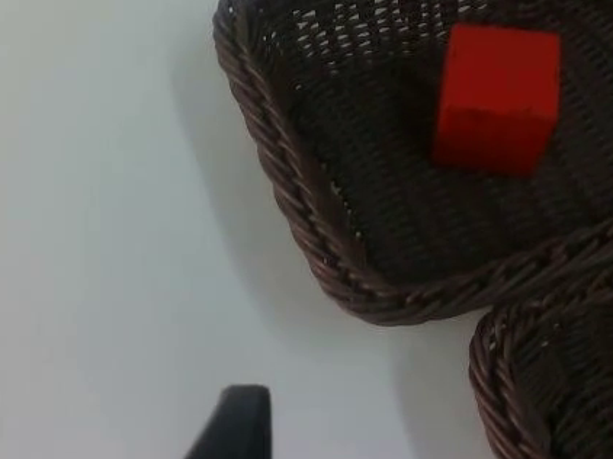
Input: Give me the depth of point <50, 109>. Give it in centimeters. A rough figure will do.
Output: 47 centimeters.
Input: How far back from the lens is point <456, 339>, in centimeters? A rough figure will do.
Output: 41 centimeters.
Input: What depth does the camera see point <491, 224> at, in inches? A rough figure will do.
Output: 17 inches.
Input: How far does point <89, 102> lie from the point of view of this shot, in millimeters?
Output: 470 millimeters.
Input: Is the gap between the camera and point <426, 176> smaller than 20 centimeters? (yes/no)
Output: No.
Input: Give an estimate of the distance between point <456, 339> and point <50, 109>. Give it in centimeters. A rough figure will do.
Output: 24 centimeters.
